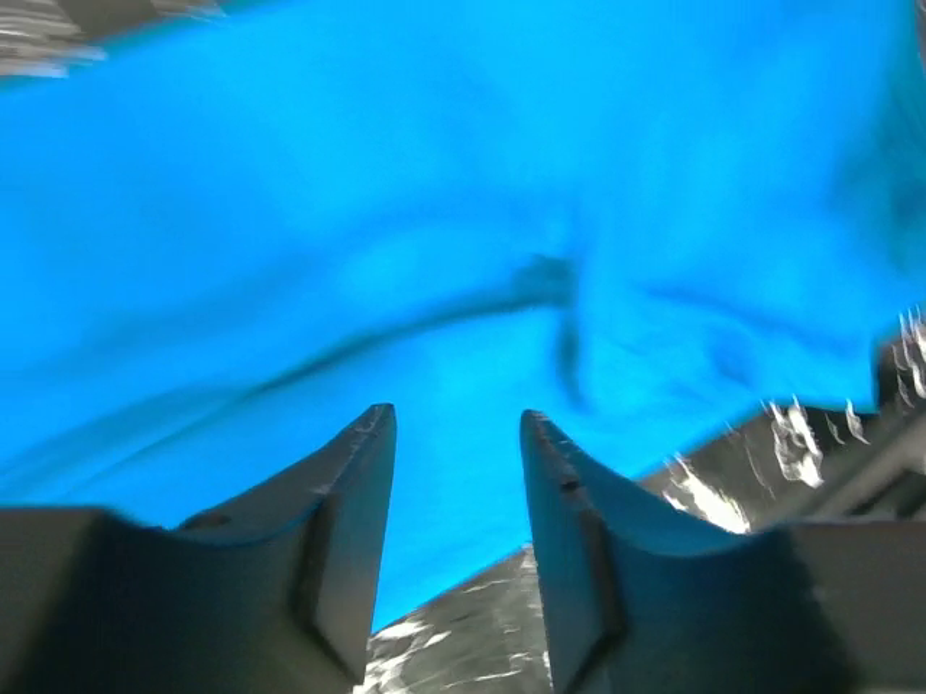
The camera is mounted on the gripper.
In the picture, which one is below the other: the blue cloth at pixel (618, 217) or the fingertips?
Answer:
In the picture, the fingertips are below the blue cloth at pixel (618, 217).
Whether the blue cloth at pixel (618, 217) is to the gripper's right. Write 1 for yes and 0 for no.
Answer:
1
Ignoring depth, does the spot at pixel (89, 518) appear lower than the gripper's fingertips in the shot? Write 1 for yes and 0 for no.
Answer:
1.
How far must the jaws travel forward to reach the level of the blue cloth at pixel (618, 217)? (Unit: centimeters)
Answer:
Estimated 10.3 cm.
